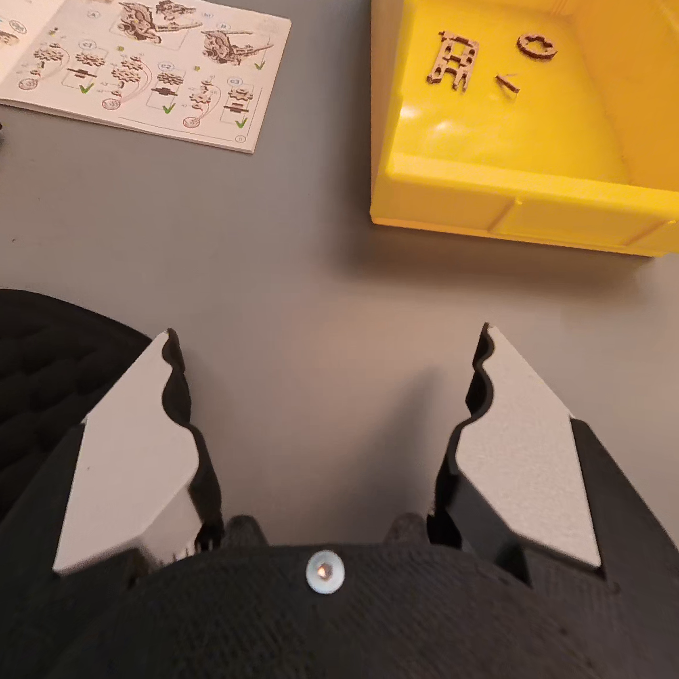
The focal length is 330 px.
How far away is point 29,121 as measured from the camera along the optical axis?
18.6 cm

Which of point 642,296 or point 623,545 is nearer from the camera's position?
point 623,545

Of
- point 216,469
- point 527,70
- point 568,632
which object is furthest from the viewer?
point 527,70

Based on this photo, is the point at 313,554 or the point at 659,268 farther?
the point at 659,268

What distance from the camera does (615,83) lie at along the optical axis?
0.260m

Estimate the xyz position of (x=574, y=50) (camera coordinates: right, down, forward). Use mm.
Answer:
(200, -247, 293)

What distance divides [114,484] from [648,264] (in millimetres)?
292

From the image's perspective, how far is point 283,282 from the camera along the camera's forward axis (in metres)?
0.172

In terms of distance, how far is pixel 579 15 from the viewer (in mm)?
303

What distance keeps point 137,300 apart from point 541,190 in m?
0.194

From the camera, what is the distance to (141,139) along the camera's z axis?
0.193 meters

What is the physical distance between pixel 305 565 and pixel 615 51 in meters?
0.397

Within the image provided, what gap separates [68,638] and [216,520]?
86mm

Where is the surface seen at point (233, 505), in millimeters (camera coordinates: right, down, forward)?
(-45, 69, 131)

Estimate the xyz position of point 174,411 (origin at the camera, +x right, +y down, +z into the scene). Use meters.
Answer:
(-0.049, 0.021, 0.092)

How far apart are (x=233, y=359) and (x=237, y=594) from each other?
4.55 inches

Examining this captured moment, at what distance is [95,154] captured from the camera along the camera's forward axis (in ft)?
0.605

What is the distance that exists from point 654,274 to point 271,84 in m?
0.279

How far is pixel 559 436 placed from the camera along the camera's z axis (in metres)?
0.078

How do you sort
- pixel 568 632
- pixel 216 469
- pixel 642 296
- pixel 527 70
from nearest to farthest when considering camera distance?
pixel 568 632
pixel 216 469
pixel 642 296
pixel 527 70

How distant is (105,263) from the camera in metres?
0.161

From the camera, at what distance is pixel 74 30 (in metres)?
0.213
